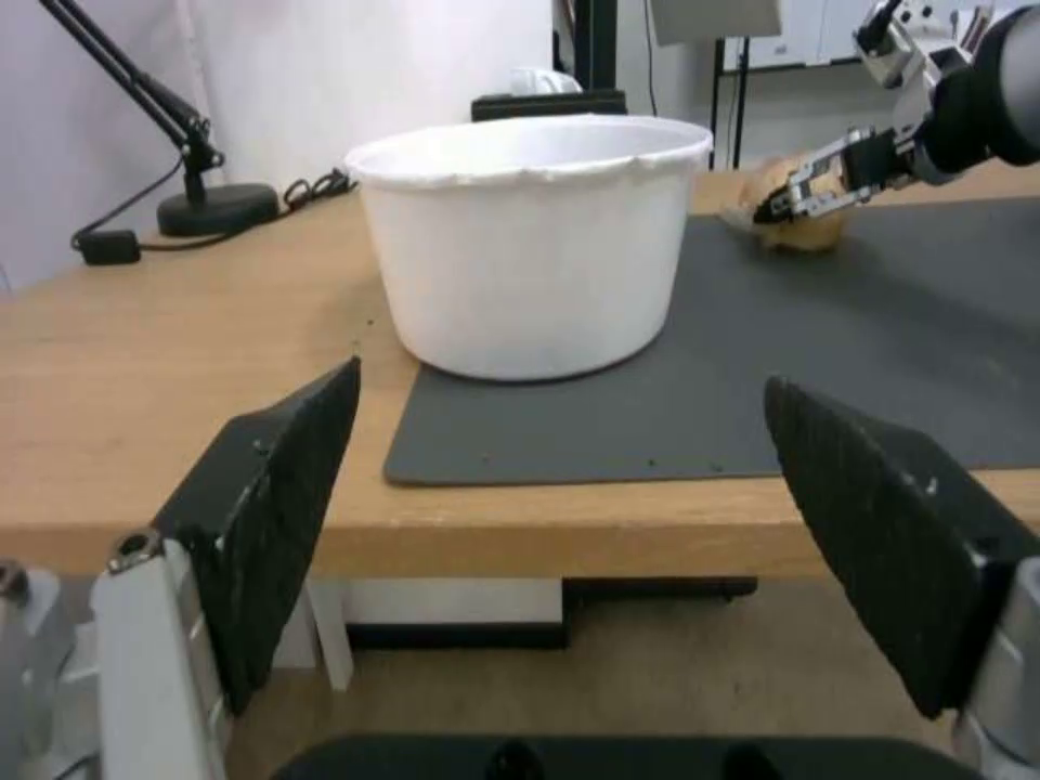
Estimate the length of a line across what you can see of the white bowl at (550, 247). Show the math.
True span ~ 17.8 cm
Edge pixels: (377, 258), (681, 239)
Apparent span = sqrt((681 - 377)**2 + (258 - 239)**2) = 305 px
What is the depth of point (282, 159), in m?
0.835
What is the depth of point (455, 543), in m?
0.229
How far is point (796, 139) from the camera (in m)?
2.824
